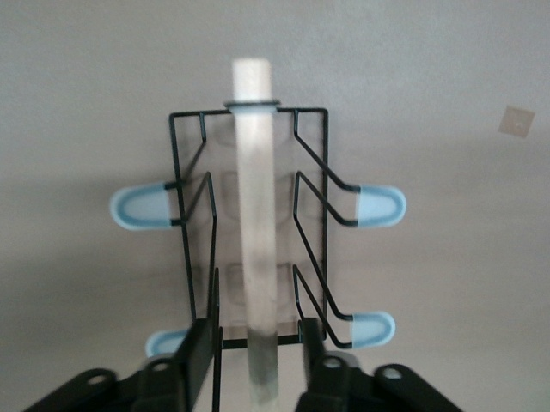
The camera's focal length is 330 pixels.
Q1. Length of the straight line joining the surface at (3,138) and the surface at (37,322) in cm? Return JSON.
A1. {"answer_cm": 17.4}

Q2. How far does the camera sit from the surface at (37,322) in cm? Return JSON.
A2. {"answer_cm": 31.8}

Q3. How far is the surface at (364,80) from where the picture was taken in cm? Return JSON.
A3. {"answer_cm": 28.0}

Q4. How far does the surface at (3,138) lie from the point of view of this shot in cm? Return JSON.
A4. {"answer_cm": 27.2}

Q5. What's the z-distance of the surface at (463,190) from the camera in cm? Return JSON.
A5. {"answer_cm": 31.3}

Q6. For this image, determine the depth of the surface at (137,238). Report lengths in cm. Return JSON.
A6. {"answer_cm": 30.3}

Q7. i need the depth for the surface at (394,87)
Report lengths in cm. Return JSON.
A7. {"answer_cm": 28.3}

